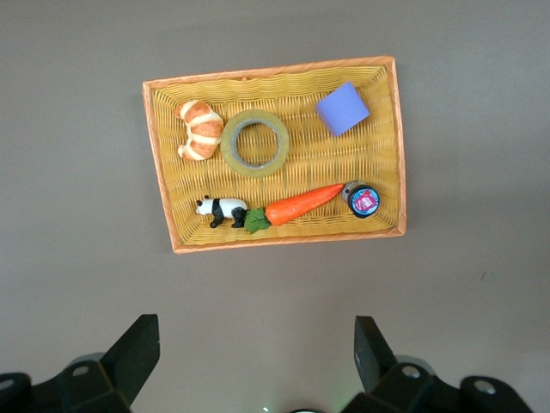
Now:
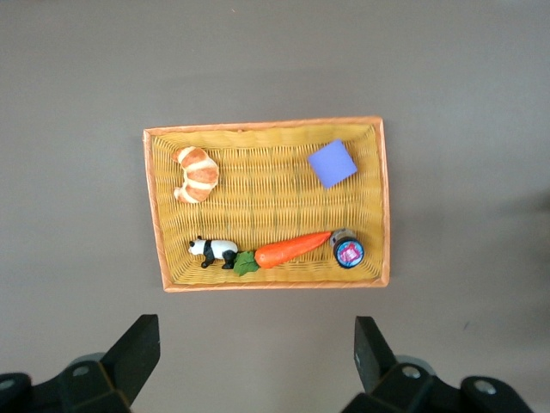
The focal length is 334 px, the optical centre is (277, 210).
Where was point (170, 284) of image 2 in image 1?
[179, 245]
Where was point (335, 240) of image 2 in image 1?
[348, 190]
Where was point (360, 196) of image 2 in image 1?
[372, 145]
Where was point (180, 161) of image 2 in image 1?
[183, 116]
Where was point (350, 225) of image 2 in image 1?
[362, 177]
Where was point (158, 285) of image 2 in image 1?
[167, 248]
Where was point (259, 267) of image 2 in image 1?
[270, 224]
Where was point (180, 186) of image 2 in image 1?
[183, 144]
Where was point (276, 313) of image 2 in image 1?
[289, 272]
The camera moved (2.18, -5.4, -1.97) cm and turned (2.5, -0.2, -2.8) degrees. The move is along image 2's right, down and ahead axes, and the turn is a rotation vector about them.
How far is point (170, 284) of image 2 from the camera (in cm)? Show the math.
In image 1: (179, 245)
Lens distortion: small
Corrected for the turn = (179, 245) rotated by (-2.5, 0.2, 2.8) degrees = (178, 255)
Shift in y = 255 - 284 = -29 px
Pixels from centre = 255 - 210 = 45 px
Depth = (focal length * move down - pixels from centre * move ahead) / shift = (334 * (-5.4) - 45 * (-1.97)) / (-29) = (-1803.6 - (-88.65)) / (-29) = -1714.95 / (-29) = 59.1 cm
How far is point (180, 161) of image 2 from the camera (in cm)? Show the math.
In image 1: (183, 116)
Lens distortion: small
Corrected for the turn = (183, 116) rotated by (-2.5, 0.2, 2.8) degrees = (190, 127)
Shift in y = 127 - 161 = -34 px
Pixels from centre = 127 - 210 = -83 px
Depth = (focal length * move down - pixels from centre * move ahead) / shift = (334 * (-5.4) - (-83) * (-1.97)) / (-34) = (-1803.6 - 163.51) / (-34) = -1967.11 / (-34) = 57.9 cm
